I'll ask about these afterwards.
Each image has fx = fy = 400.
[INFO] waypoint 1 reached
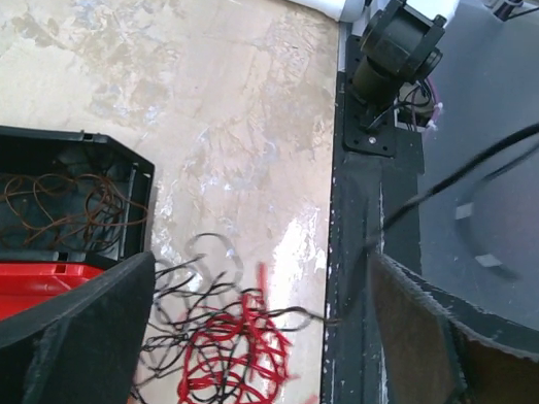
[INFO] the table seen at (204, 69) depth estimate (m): 0.519
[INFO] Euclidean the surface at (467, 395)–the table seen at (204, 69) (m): 0.509
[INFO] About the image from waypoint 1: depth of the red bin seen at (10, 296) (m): 0.367
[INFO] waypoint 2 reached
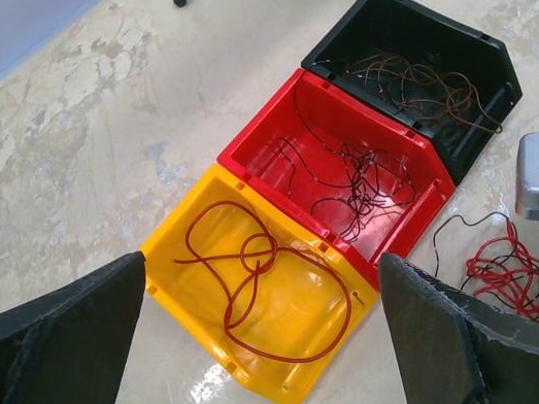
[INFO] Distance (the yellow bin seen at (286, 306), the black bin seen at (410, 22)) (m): 0.301
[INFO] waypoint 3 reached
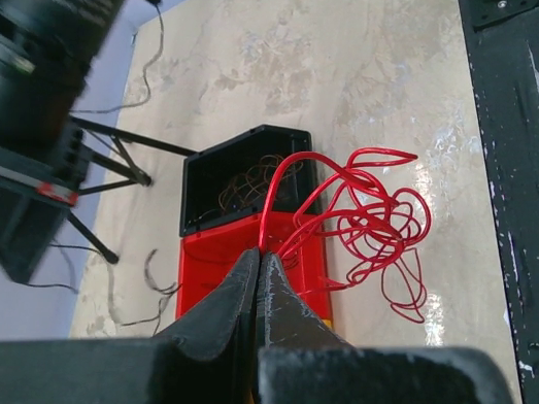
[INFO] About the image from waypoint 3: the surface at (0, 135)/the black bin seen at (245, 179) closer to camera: surface at (0, 135)
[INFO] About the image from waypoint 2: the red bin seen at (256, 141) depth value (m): 0.374
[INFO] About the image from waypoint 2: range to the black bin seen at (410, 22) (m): 0.388
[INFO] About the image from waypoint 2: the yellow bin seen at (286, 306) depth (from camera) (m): 0.377
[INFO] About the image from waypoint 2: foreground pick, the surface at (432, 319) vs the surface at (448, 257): surface at (432, 319)
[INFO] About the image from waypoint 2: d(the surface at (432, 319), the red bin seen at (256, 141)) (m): 0.293
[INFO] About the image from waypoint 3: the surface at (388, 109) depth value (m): 0.507
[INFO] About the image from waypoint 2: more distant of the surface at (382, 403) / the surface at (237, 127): surface at (237, 127)
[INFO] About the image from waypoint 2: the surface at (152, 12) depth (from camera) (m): 0.534
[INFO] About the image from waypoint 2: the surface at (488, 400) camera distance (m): 0.072
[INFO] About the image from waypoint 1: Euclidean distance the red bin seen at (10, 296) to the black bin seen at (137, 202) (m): 0.138
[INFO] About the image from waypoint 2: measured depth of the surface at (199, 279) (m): 0.398
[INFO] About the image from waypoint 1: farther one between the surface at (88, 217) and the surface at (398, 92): surface at (398, 92)
